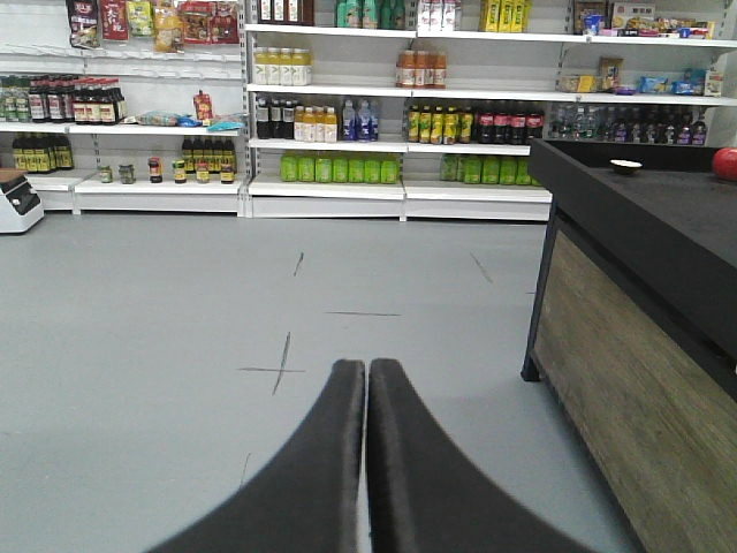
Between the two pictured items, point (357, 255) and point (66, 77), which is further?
point (66, 77)

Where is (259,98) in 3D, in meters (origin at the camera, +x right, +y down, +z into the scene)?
(-0.600, -0.913, 3.205)

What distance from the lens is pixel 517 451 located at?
1.49 meters

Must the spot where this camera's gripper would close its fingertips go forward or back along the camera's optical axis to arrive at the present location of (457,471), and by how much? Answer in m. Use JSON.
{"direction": "back", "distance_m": 0.043}

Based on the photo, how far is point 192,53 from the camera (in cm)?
322.4

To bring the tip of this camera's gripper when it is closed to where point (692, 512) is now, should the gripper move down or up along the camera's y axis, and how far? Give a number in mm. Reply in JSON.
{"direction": "down", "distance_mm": 381}

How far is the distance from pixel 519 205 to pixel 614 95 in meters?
0.78

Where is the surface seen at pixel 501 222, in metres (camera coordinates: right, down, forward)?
(0.772, -0.219, 3.268)

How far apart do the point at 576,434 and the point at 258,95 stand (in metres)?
2.53

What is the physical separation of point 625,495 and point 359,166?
2.44m

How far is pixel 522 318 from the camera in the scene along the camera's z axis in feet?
7.13

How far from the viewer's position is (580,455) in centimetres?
148.5

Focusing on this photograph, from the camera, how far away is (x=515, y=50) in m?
3.27

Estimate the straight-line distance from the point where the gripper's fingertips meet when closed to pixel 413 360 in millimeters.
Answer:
1790

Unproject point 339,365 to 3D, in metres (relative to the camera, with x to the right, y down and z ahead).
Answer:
(-0.005, 0.020, 0.111)

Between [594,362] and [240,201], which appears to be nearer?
[594,362]

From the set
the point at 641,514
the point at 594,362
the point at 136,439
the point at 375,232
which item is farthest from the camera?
the point at 375,232

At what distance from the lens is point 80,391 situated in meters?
1.66

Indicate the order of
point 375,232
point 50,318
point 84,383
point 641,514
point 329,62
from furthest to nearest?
point 329,62 > point 375,232 > point 50,318 > point 84,383 > point 641,514

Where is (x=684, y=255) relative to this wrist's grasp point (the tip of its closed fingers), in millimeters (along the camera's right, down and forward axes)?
(482, -39, 751)

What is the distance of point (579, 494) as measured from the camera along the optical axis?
1.36 m

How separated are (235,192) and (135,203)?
549 millimetres

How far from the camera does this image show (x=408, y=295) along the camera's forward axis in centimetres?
233.0

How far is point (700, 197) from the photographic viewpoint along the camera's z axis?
134.6cm

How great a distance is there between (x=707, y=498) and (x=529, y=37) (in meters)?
2.61

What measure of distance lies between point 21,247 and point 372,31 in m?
1.99

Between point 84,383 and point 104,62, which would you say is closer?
point 84,383
